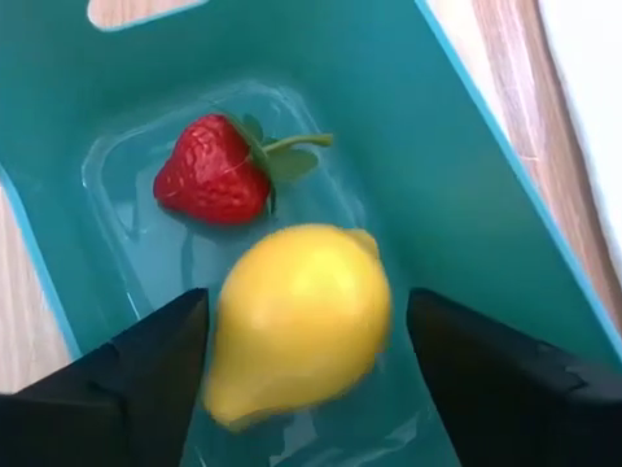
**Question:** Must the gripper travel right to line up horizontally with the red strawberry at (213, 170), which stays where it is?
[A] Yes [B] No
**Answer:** B

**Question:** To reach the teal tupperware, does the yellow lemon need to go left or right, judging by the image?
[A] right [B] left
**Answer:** B

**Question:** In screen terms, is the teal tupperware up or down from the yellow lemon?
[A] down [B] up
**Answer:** B

